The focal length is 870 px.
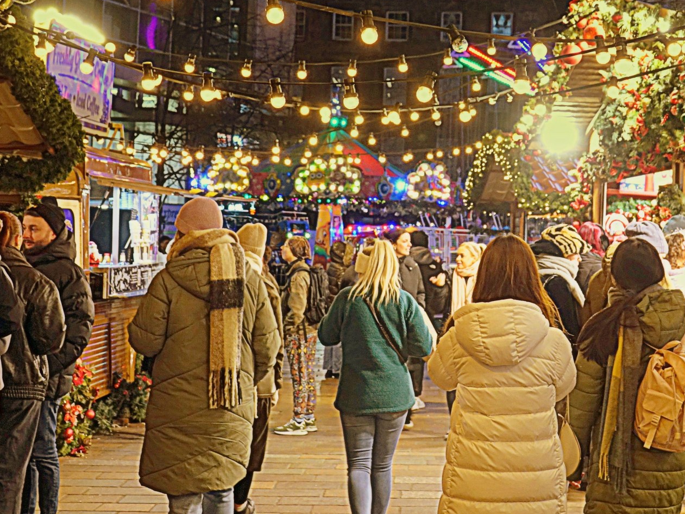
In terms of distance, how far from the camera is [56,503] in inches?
197

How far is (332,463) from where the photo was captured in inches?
288

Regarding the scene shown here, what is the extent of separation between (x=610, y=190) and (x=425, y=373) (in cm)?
450

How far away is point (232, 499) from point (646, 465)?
6.38 ft

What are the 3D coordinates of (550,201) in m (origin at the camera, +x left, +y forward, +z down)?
(-2.97, 12.36, -0.80)

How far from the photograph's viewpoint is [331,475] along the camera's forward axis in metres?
6.91

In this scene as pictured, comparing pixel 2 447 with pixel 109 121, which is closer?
pixel 2 447

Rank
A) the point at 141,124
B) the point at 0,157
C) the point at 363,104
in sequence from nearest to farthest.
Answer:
1. the point at 0,157
2. the point at 141,124
3. the point at 363,104

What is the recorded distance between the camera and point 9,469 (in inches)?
169

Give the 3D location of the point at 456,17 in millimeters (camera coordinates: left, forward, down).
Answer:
(-4553, 34634, -9546)

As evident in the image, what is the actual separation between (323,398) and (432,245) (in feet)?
42.5

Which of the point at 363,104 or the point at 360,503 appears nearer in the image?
the point at 360,503

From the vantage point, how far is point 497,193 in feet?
54.3

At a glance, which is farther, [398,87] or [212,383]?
[398,87]

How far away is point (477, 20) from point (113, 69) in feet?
86.0

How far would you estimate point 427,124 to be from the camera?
3580 cm

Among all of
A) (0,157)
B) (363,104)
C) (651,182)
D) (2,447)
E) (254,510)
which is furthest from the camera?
(363,104)

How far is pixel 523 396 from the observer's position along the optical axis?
3391mm

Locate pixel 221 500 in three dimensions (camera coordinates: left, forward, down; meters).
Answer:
(0.56, 4.01, 1.13)

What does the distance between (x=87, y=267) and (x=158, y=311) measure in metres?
5.02

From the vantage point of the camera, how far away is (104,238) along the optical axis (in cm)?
1350

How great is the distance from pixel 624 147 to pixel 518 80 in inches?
91.4

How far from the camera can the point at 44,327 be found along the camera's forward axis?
431cm
